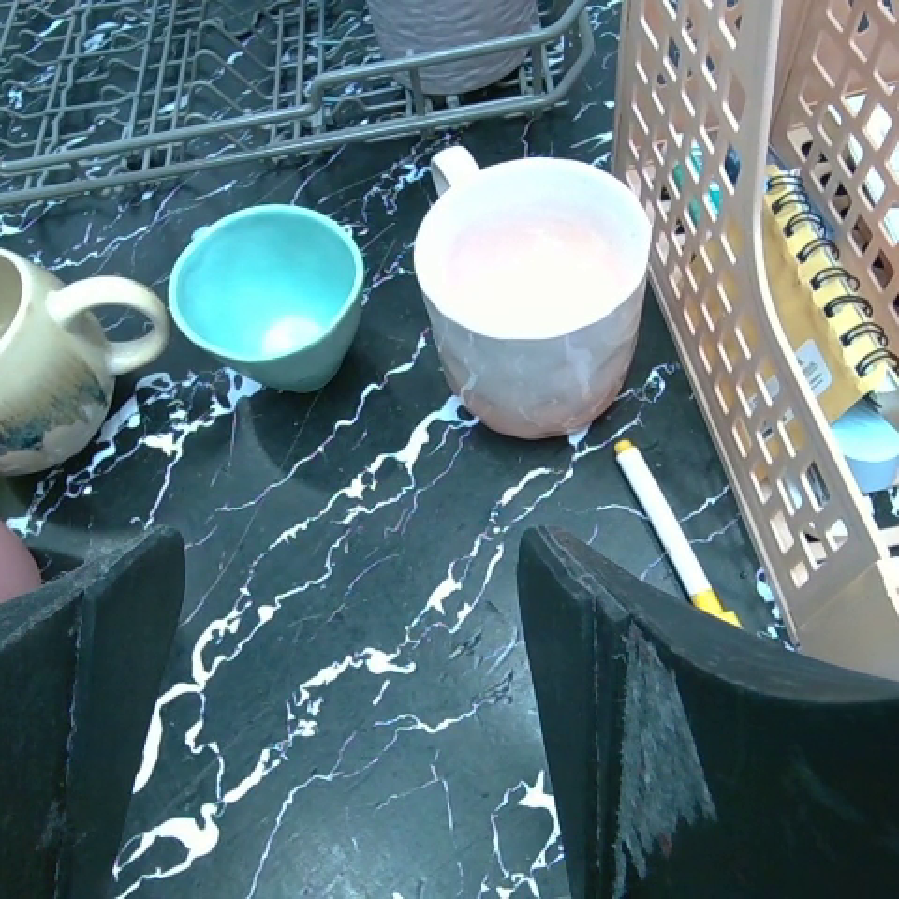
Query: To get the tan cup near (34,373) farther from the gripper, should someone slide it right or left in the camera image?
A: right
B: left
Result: B
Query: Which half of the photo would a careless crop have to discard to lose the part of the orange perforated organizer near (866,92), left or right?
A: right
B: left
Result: A
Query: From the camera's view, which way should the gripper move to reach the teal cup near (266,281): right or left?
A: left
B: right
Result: A
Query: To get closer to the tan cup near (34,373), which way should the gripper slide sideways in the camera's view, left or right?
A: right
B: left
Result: B
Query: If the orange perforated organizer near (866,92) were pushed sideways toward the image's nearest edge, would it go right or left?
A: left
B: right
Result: B
